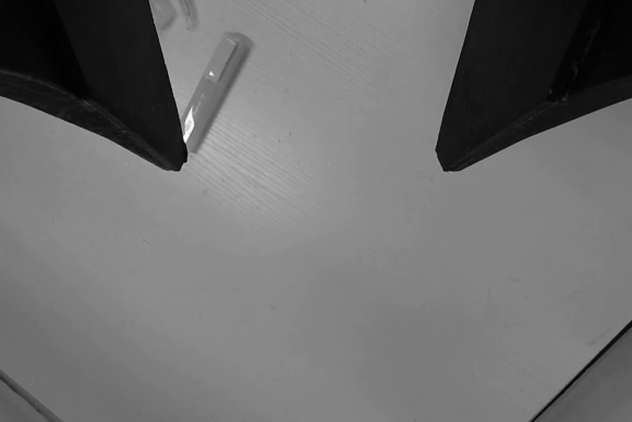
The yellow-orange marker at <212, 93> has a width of 2.7 centimeters.
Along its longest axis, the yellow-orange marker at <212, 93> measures 10.9 centimeters.
